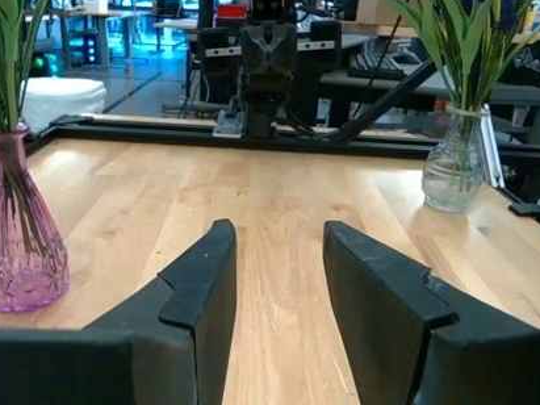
Projected onto the approach axis, the distance from the fingertips to the vase located at (24,267) comes to 7 in.
The gripper is lined up with the vase located at (24,267) once it moves 7 in left and 5 in down.
